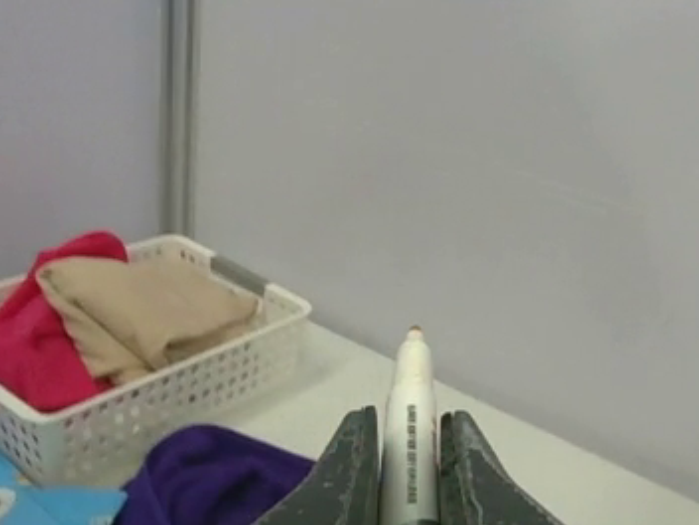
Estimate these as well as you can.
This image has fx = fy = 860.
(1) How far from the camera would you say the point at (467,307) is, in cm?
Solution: 85.7 centimeters or so.
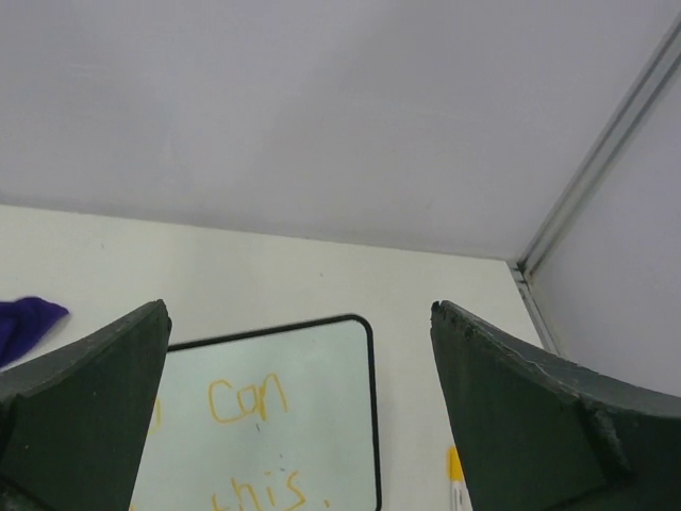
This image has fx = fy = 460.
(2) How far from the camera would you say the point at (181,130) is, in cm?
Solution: 63.4 centimeters or so.
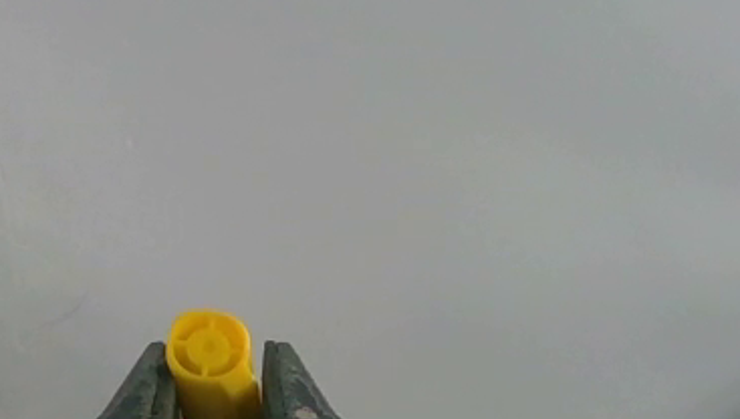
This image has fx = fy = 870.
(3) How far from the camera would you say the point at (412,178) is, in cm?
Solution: 71.4 centimeters or so.
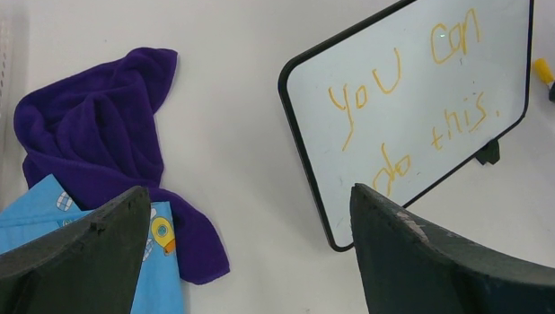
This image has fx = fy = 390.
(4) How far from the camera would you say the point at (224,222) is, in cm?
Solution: 41.8 centimeters or so.
